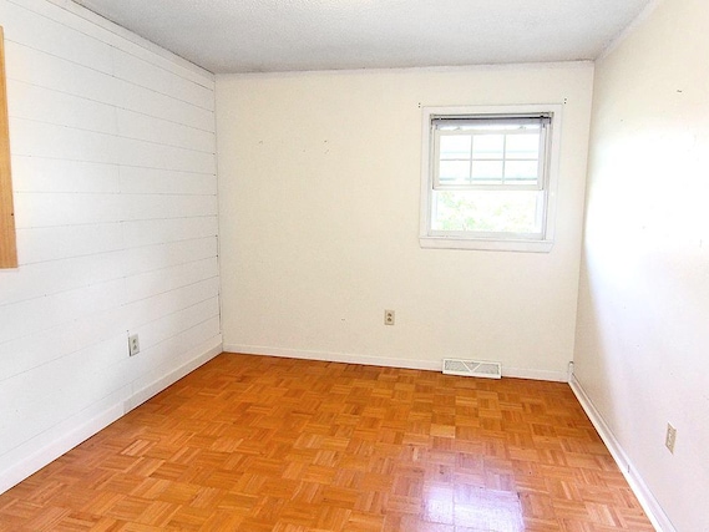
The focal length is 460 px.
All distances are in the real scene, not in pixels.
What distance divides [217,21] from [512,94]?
6.54 ft

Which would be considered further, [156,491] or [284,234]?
[284,234]

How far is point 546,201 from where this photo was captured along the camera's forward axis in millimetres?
3300

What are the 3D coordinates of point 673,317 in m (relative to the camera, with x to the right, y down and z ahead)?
(1.26, 0.20, 1.82)

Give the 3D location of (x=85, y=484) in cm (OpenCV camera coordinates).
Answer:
(-123, 100, 213)

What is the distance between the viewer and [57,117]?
227 cm

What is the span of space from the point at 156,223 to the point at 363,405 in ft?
5.81

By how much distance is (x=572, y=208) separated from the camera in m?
3.25

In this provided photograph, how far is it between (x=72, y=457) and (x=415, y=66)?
319 centimetres

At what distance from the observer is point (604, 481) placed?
84.8 inches

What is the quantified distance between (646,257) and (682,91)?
2.32ft

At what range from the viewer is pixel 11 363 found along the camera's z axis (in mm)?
2081

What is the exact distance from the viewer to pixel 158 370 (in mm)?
3131

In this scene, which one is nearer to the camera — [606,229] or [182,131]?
[606,229]

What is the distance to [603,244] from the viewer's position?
9.01ft

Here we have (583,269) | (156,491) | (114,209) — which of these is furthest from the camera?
(583,269)

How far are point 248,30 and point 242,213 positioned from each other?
57.4 inches

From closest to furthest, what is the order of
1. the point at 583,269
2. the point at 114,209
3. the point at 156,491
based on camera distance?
the point at 156,491, the point at 114,209, the point at 583,269

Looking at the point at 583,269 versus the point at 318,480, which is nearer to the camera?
the point at 318,480

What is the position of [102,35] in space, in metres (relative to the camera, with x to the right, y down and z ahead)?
(-1.36, -1.25, 2.54)

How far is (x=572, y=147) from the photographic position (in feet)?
10.5

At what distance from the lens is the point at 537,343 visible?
3419 mm

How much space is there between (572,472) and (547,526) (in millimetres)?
462
